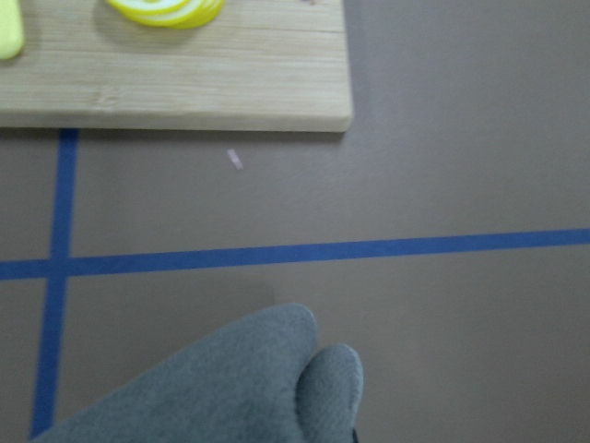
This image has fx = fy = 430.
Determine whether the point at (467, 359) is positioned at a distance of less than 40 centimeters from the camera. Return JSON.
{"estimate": true}
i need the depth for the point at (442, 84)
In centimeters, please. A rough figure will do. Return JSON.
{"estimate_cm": 29}
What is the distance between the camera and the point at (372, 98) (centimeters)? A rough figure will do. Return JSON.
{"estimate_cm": 28}
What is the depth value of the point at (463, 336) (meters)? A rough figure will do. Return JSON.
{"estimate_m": 0.24}
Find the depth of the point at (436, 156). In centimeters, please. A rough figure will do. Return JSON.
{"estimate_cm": 28}
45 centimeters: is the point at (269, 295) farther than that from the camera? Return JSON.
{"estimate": false}
